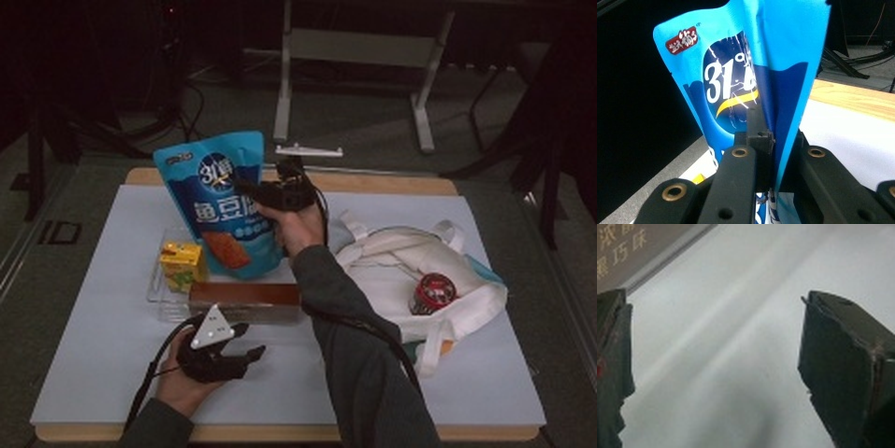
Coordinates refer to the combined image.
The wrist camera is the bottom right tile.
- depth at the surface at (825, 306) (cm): 9.3
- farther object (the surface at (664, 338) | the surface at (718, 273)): surface at (718, 273)
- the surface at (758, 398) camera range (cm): 13.0
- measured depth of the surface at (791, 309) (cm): 15.2
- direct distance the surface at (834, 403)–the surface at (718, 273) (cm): 8.2
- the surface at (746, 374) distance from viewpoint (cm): 13.3
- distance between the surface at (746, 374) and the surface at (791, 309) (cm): 3.4
